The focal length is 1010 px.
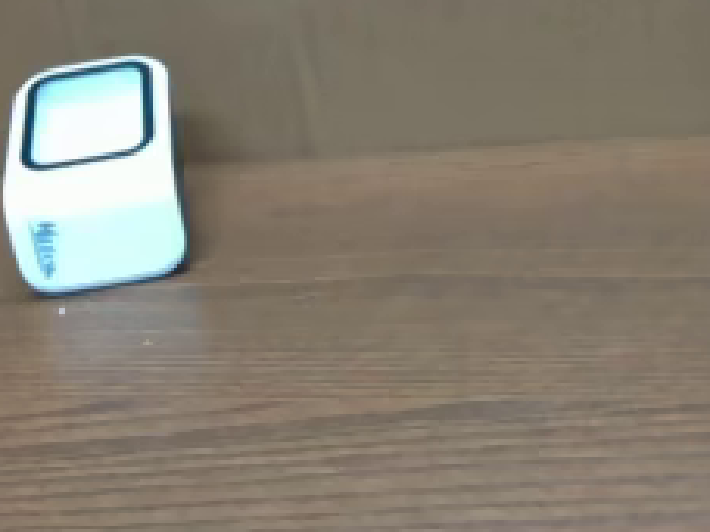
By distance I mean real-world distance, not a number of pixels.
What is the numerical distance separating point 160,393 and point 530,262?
190mm

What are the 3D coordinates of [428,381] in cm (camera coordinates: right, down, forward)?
(3.1, 4.8, 43.2)

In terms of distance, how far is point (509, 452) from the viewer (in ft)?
1.27

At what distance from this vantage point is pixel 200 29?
0.63m

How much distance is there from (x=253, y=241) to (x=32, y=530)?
0.730 ft

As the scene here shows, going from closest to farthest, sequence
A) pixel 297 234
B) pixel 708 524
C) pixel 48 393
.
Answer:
1. pixel 708 524
2. pixel 48 393
3. pixel 297 234

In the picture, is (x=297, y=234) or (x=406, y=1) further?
(x=406, y=1)

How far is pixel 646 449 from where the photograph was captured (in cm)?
38.0

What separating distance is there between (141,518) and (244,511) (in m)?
0.04

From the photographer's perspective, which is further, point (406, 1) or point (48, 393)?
point (406, 1)

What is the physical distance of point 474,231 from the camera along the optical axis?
541mm

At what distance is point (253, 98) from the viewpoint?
2.146ft

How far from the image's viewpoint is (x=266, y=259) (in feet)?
1.78

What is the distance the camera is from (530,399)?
0.41m

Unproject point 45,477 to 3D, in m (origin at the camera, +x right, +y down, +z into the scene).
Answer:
(-0.124, 0.085, 0.409)

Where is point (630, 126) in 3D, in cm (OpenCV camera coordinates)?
(17.0, -8.7, 62.4)

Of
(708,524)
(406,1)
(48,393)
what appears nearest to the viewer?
(708,524)

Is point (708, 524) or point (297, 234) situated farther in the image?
point (297, 234)

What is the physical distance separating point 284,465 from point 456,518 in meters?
0.07

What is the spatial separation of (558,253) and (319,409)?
0.16 meters

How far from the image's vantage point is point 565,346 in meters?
0.44

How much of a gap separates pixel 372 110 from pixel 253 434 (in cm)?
28.8

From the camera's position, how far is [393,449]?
0.40 meters
